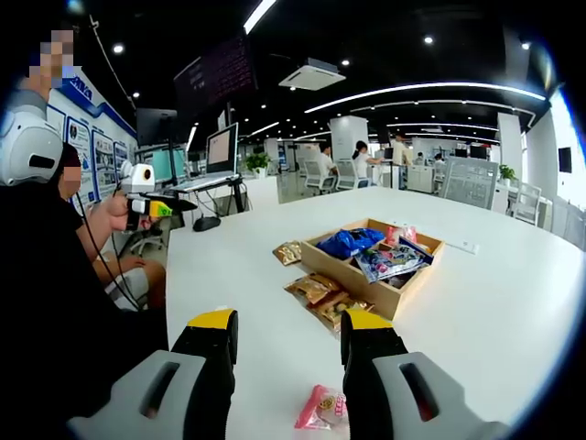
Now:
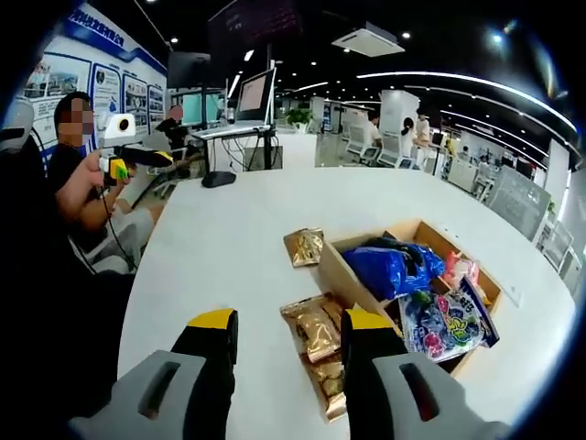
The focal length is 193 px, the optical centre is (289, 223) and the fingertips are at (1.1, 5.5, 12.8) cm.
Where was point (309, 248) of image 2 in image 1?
[292, 253]
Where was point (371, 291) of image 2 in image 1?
[337, 258]
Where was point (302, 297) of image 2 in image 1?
[296, 278]
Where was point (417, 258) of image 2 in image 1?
[361, 233]
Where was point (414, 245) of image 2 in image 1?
[359, 228]
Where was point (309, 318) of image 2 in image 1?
[304, 284]
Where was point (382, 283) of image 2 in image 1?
[342, 250]
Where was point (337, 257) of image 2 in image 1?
[312, 246]
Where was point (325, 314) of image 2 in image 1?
[314, 281]
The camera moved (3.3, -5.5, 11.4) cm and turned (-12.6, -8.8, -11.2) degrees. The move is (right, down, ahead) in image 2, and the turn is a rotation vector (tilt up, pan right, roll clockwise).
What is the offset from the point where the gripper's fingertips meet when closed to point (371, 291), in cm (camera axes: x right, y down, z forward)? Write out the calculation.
Same point in image 1: (337, 258)
Lens distortion: too large to triangulate
Depth by eye: about 15.9 cm
Right of the camera: about 7.5 cm
Down from the camera: about 6.4 cm
Offset = (right, down, depth) - fingertips = (7.5, 6.4, 15.9) - (1.1, 5.5, 12.8) = (6.4, 0.9, 3.1) cm
Between the fingers? no
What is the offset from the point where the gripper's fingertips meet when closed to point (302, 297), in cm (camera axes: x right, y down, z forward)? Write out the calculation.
Same point in image 1: (296, 278)
Lens distortion: small
Corrected for the turn = (296, 278) rotated by (12.6, 8.8, 11.2) degrees = (319, 238)
Shift in y = 238 - 297 = -59 px
Pixels from centre = 238 - 223 = 15 px
Depth = (focal length * move down - pixels from centre * move ahead) / shift = (193 * (-5.5) - 15 * 11.4) / (-59) = (-1061.5 - 171) / (-59) = -1232.5 / (-59) = 20.9 cm
Right of the camera: about 1.5 cm
Down from the camera: about 8.5 cm
Offset = (right, down, depth) - fingertips = (1.5, 8.5, 20.9) - (1.1, 5.5, 12.8) = (0.4, 3.0, 8.1) cm
Between the fingers? no
